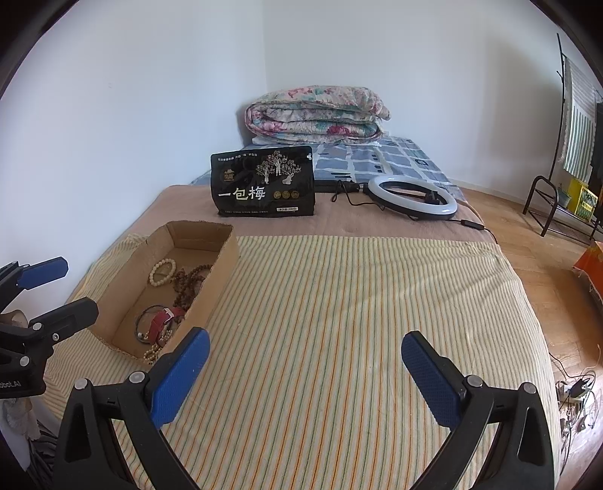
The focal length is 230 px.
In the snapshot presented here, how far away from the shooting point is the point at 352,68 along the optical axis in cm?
112.5

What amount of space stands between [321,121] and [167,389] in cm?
124.5

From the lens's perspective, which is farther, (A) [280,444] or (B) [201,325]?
(B) [201,325]

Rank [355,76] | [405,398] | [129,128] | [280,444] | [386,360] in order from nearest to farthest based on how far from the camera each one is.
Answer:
[280,444] → [405,398] → [386,360] → [129,128] → [355,76]

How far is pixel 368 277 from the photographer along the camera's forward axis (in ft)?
1.153

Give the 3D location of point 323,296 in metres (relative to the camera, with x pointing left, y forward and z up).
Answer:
(-0.030, 0.328, -0.049)

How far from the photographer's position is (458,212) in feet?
1.680

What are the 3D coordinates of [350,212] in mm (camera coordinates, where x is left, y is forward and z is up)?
(-109, 516, 112)

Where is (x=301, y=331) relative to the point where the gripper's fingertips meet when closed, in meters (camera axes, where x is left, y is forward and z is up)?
(0.003, 0.159, -0.052)

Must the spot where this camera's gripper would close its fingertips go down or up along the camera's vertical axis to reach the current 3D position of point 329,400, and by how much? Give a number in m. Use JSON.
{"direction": "down", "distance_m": 0.113}

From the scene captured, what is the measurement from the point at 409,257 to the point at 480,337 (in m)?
0.192

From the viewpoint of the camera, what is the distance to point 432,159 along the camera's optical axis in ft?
4.648

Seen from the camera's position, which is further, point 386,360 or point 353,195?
point 353,195

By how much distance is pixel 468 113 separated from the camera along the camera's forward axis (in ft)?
3.570

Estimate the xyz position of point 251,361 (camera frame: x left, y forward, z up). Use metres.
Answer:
(0.062, 0.257, -0.120)

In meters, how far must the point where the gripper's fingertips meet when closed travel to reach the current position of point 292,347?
0.158

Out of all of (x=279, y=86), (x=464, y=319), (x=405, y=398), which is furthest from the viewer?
(x=279, y=86)

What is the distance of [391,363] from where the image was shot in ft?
0.810

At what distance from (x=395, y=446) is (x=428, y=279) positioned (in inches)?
10.24

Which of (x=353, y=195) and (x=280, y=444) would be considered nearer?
(x=280, y=444)

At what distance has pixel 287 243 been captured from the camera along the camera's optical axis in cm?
42.7

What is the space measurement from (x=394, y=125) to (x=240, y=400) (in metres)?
1.732

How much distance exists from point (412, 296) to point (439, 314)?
0.172 ft

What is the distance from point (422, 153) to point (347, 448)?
131.5cm

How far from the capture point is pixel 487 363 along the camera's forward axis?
0.712 feet

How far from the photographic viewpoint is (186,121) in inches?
27.20

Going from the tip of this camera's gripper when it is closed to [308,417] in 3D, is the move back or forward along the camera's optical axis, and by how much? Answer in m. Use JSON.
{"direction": "forward", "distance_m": 0.075}
